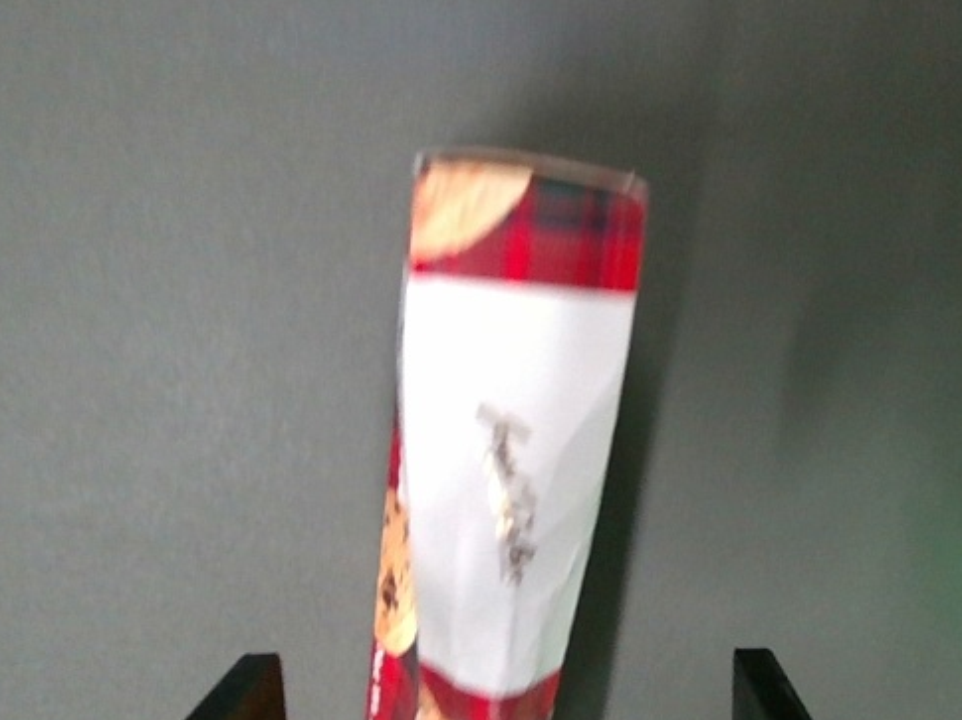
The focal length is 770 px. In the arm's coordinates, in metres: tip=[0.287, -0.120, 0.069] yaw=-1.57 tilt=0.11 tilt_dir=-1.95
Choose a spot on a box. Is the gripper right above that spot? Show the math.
Box: pixel (504, 574)
Where the gripper would land: (502, 653)
Offset right in the picture ≈ 0.000 m
Offset up in the picture ≈ 0.028 m
Picture right, in the arm's axes = (cos(yaw), sin(yaw)) = (cos(-1.57), sin(-1.57)) = (0.001, -1.000)
Picture up, in the arm's axes = (-sin(yaw), cos(yaw)) = (1.000, 0.001)
Move = offset right × picture right + offset up × picture up = 0.000 × (0.001, -1.000) + 0.028 × (1.000, 0.001) = (0.028, 0.000) m
Goal = tip + move = (0.287, -0.120) + (0.028, 0.000) = (0.315, -0.120) m
Distance to move = √(0.028² + 0.000²) = 0.028 m
Lined up (within 0.02 m)? 0.028 ≥ 0.02, so no
